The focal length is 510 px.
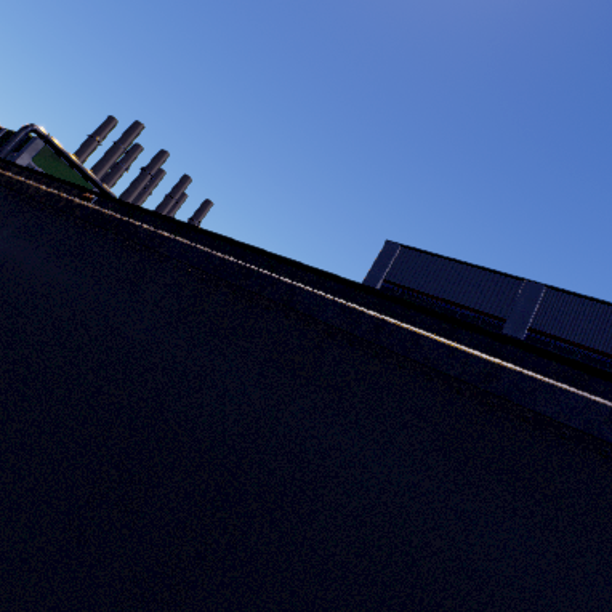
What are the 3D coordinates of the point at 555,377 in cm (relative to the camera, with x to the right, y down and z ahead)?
(87, 24, 177)

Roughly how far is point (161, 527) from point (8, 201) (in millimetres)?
3070

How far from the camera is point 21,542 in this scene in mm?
2389

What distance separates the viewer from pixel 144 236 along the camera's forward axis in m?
3.07

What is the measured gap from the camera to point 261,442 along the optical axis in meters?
2.11

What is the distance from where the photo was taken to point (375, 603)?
168cm

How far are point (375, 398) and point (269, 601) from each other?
747 millimetres

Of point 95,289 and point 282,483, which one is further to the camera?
point 95,289

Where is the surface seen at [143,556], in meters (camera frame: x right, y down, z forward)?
(-0.61, 0.93, 2.10)

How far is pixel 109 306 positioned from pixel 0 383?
2.37ft

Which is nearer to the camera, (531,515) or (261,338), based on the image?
(531,515)

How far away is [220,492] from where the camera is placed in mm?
2086

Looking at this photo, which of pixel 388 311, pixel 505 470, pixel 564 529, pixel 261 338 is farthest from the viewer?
pixel 261 338

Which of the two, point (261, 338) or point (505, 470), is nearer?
point (505, 470)

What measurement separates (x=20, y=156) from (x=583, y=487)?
60.6m

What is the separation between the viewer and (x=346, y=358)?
2.12 metres

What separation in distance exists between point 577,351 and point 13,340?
23319mm

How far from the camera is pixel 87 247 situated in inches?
129

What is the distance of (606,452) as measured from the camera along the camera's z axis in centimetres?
157

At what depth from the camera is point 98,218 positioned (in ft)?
11.0

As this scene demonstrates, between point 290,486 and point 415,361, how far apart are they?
0.65m

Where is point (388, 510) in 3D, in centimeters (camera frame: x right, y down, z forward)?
(28, 67, 178)

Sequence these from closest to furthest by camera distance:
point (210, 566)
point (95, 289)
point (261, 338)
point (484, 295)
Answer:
point (210, 566) → point (261, 338) → point (95, 289) → point (484, 295)
